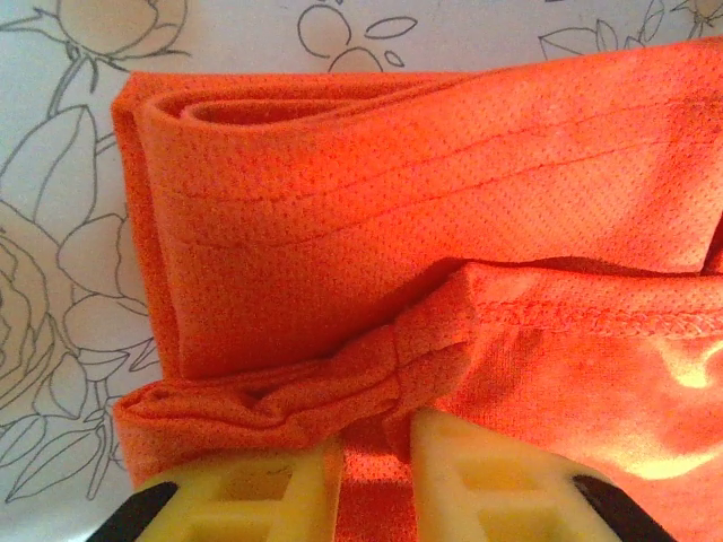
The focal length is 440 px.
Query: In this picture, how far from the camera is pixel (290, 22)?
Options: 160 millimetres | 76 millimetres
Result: 76 millimetres
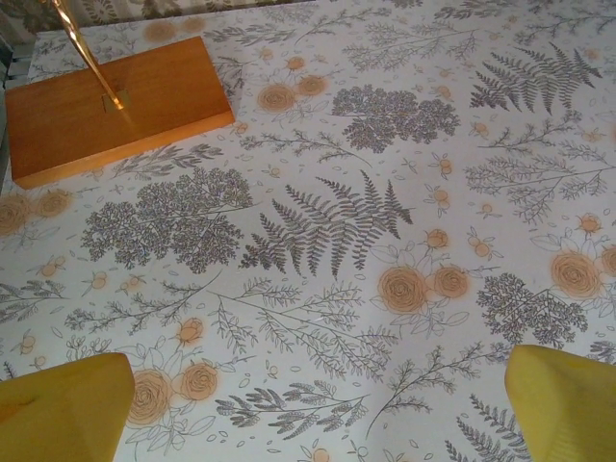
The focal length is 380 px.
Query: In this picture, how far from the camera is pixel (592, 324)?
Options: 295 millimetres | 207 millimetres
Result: 295 millimetres
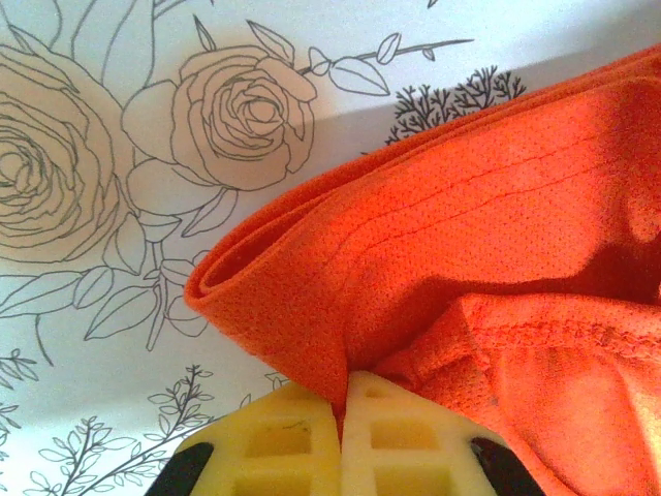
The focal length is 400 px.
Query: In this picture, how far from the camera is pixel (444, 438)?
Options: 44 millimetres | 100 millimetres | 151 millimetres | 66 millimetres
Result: 66 millimetres
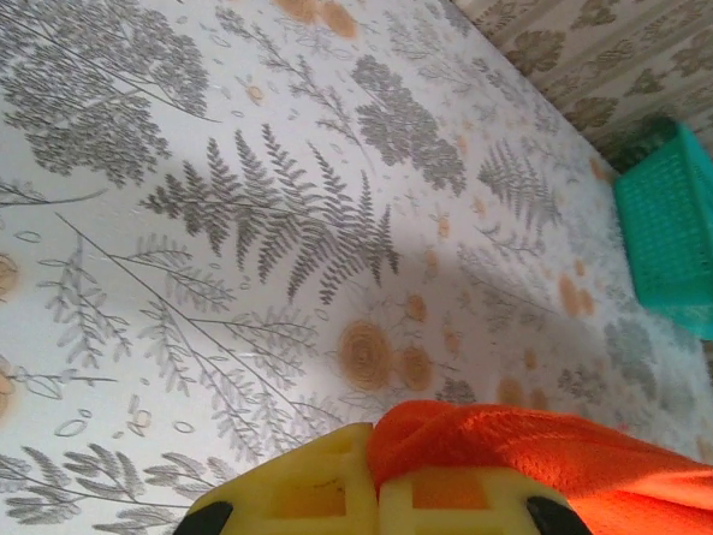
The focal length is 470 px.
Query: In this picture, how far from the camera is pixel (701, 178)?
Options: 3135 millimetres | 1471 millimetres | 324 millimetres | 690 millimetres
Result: 690 millimetres
